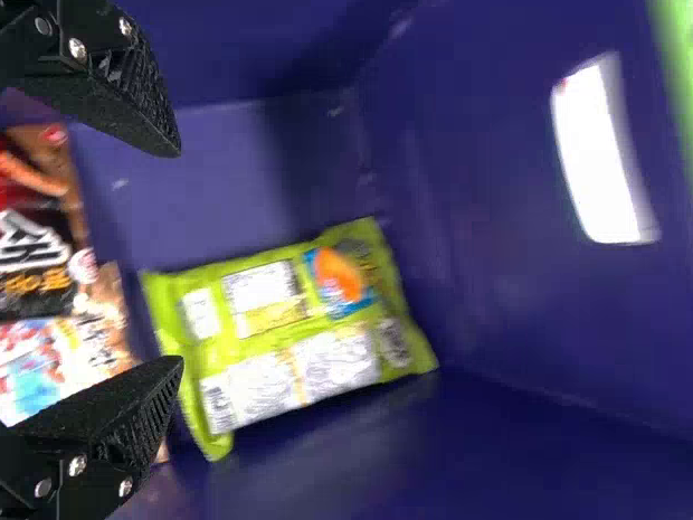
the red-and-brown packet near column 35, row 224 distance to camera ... 13.0 inches
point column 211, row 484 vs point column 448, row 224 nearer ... point column 211, row 484
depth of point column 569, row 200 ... 10.7 inches
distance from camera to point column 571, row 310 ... 11.3 inches
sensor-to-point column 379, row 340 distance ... 16.3 inches
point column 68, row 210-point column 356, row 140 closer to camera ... point column 68, row 210
